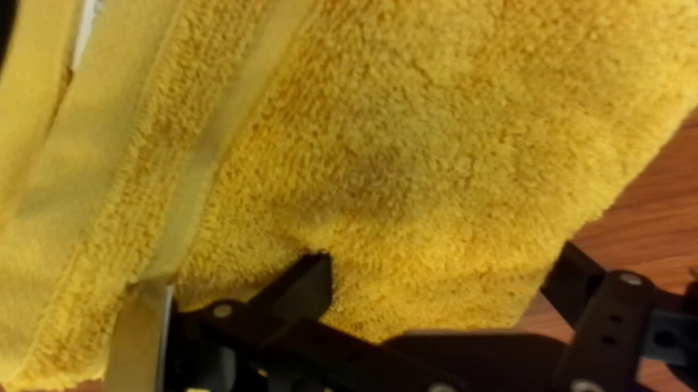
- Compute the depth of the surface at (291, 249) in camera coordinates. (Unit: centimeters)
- 13.1 centimeters
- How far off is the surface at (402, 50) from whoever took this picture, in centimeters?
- 10.6 centimeters
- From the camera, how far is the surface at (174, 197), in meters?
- 0.116 meters
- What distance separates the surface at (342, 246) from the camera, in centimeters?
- 13.2 centimeters
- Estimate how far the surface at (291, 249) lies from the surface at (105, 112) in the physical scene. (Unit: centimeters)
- 6.6 centimeters
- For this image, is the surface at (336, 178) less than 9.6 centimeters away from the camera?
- no
